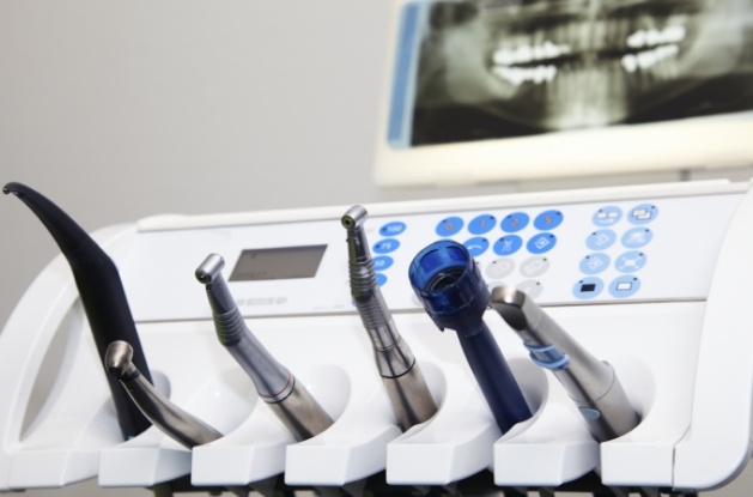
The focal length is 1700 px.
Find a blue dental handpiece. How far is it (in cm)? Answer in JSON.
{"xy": [466, 316], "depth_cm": 89.0}
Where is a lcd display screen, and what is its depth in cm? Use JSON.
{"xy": [278, 264], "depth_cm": 114.4}
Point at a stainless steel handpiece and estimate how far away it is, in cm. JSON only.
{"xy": [384, 329], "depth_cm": 96.1}
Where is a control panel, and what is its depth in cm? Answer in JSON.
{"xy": [491, 238], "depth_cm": 107.9}
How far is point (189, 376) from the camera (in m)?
1.10
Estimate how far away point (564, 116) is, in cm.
130.3
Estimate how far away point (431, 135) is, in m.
1.34
